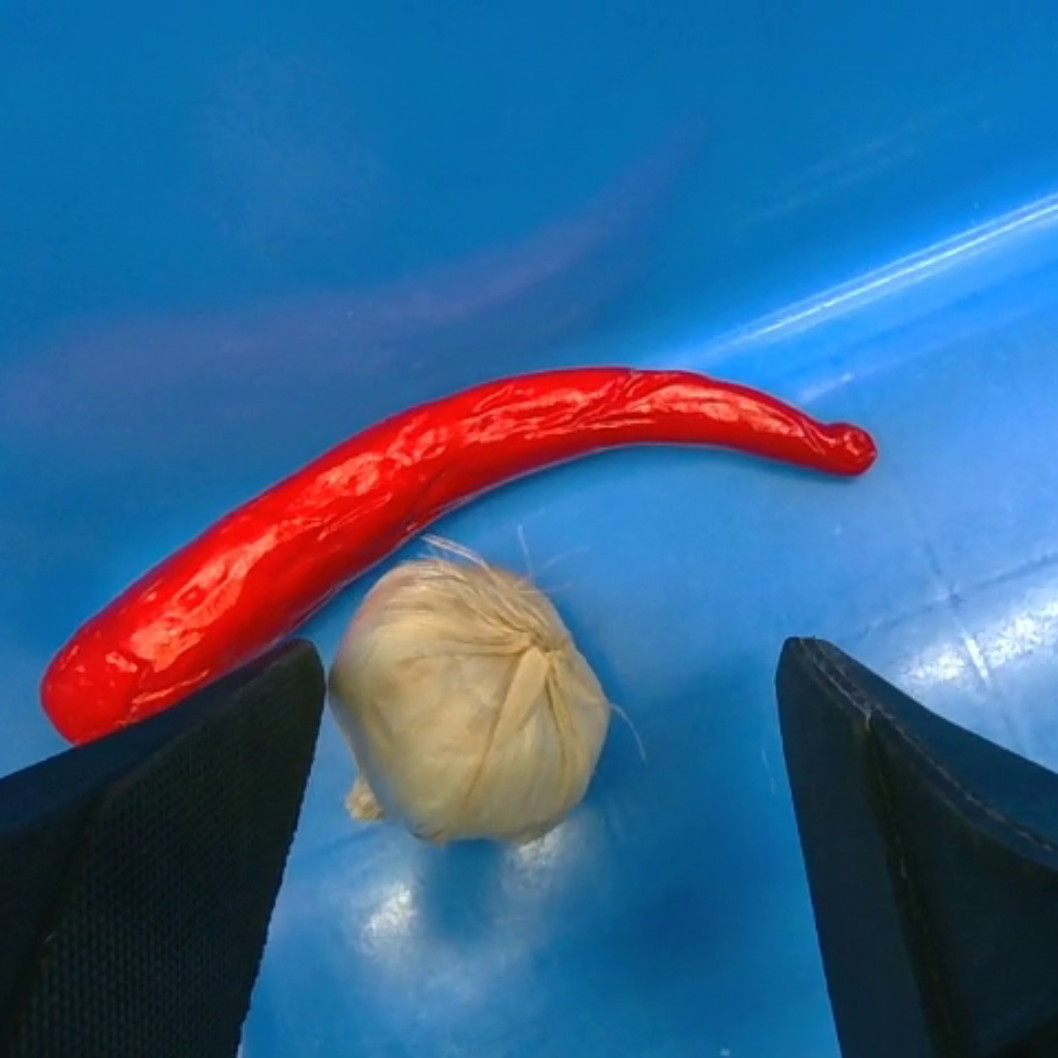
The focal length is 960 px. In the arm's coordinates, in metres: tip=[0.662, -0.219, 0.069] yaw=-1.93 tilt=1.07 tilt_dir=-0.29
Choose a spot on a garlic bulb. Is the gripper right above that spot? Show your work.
Garlic bulb: at (472, 710)
Going straight down, the gripper lands at: (549, 660)
Gap right in the picture ≈ -0.011 m
Gap up in the picture ≈ -0.007 m
Picture right, in the arm's axes = (cos(yaw), sin(yaw)) = (cos(-1.93), sin(-1.93)) = (-0.352, -0.936)
Picture up, in the arm's axes = (-sin(yaw), cos(yaw)) = (0.936, -0.352)
Move = gap right × picture right + gap up × picture up = -0.011 × (-0.352, -0.936) + (-0.007) × (0.936, -0.352) = (-0.003, 0.013) m
Goal = tip + move = (0.662, -0.219) + (-0.003, 0.013) = (0.659, -0.206) m
Distance to move = √((-0.003)² + 0.013²) = 0.013 m
Lined up (within 0.02 m)? 0.013 < 0.02, so yes
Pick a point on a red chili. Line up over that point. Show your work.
Red chili: at (252, 578)
Going straight down, the gripper lands at: (549, 660)
Gap right in the picture ≈ -0.056 m
Gap up in the picture ≈ 0.016 m
Picture right, in the arm's axes = (cos(yaw), sin(yaw)) = (cos(-1.93), sin(-1.93)) = (-0.352, -0.936)
Picture up, in the arm's axes = (-sin(yaw), cos(yaw)) = (0.936, -0.352)
Move = gap right × picture right + gap up × picture up = -0.056 × (-0.352, -0.936) + 0.016 × (0.936, -0.352) = (0.035, 0.047) m
Goal = tip + move = (0.662, -0.219) + (0.035, 0.047) = (0.697, -0.172) m
Distance to move = √(0.035² + 0.047²) = 0.059 m
Lined up already (within 0.02 m)? 0.059 ≥ 0.02, so no
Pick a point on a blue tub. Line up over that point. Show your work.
Blue tub: at (82, 243)
Going straight down, the gripper lands at: (549, 660)
Gap right in the picture ≈ -0.051 m
Gap up in the picture ≈ 0.049 m
Picture right, in the arm's axes = (cos(yaw), sin(yaw)) = (cos(-1.93), sin(-1.93)) = (-0.352, -0.936)
Picture up, in the arm's axes = (-sin(yaw), cos(yaw)) = (0.936, -0.352)
Move = gap right × picture right + gap up × picture up = -0.051 × (-0.352, -0.936) + 0.049 × (0.936, -0.352) = (0.064, 0.030) m
Goal = tip + move = (0.662, -0.219) + (0.064, 0.030) = (0.726, -0.189) m
Distance to move = √(0.064² + 0.030²) = 0.071 m
Lined up already (within 0.02 m)? 0.071 ≥ 0.02, so no
